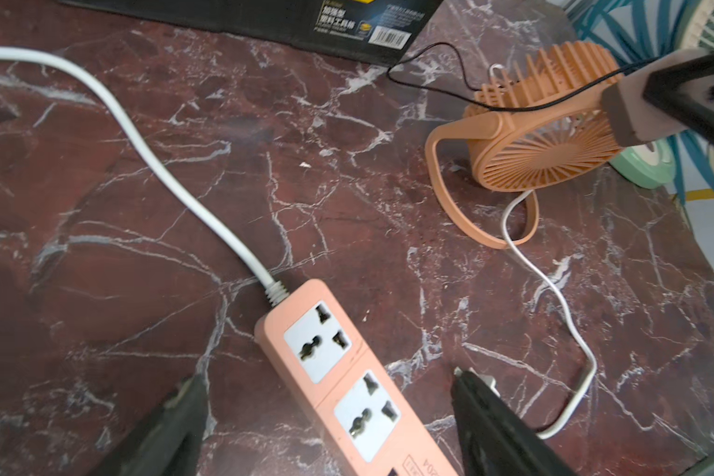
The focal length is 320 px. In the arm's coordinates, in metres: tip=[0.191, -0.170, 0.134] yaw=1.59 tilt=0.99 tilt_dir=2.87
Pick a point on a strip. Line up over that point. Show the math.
Strip: at (346, 390)
Going straight down, the gripper lands at: (247, 379)
Gap right in the image ≈ 0.054 m
Gap up in the image ≈ -0.006 m
Image right, in the arm's axes = (cos(yaw), sin(yaw)) = (cos(1.59), sin(1.59)) = (-0.019, 1.000)
Image up, in the arm's axes = (-sin(yaw), cos(yaw)) = (-1.000, -0.019)
Move = gap right × image right + gap up × image up = 0.054 × (-0.019, 1.000) + (-0.006) × (-1.000, -0.019) = (0.005, 0.054) m
Target = tip + move = (0.191, -0.170) + (0.005, 0.054) = (0.196, -0.116) m
Length of the move = √(0.005² + 0.054²) = 0.054 m
Already lined up (within 0.02 m)? 0.054 ≥ 0.02, so no
